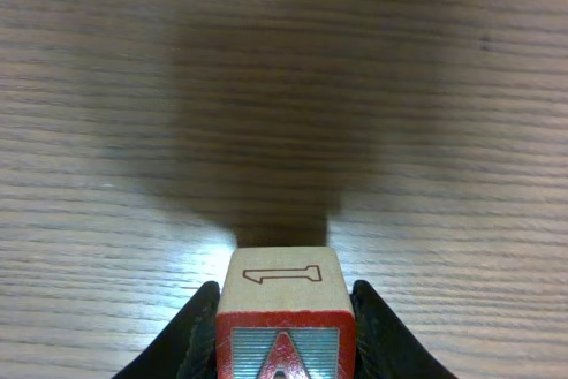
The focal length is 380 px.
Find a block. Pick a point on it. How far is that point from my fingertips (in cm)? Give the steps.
Where the fingertips would meet: pixel (274, 304), depth ~ 9.5 cm
Block: pixel (284, 311), depth ~ 7.6 cm
Ahead = object depth - fingertip depth = 7.6 - 9.5 = -1.9 cm
Right of the fingertips ~ 0.2 cm
Down from the fingertips ~ -0.5 cm
Total distance = sqrt(ahead**2 + right**2 + down**2) = sqrt((-1.9)**2 + 0.2**2 + (-0.5)**2) = 2.0 cm
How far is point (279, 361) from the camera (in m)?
0.079
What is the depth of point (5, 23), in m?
0.099
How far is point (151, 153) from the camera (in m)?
0.110
